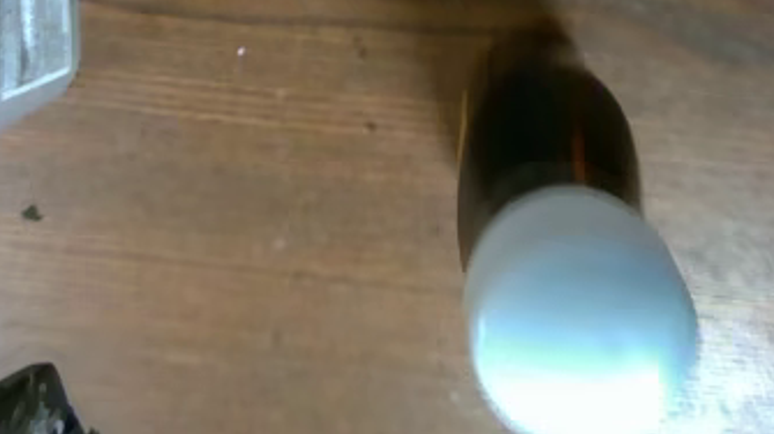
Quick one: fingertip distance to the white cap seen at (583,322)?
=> 22 mm.
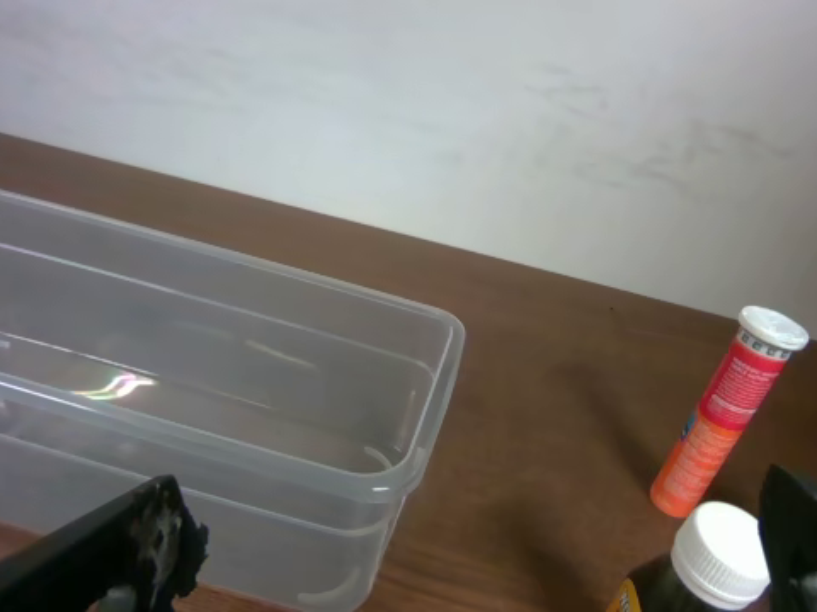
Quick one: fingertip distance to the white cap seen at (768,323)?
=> 247 mm.
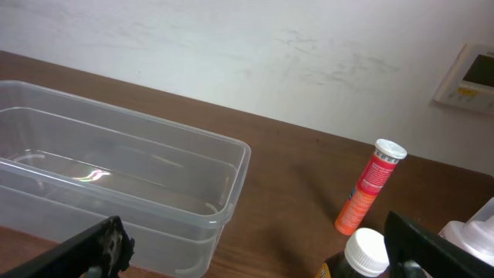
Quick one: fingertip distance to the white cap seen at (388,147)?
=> 247 mm.
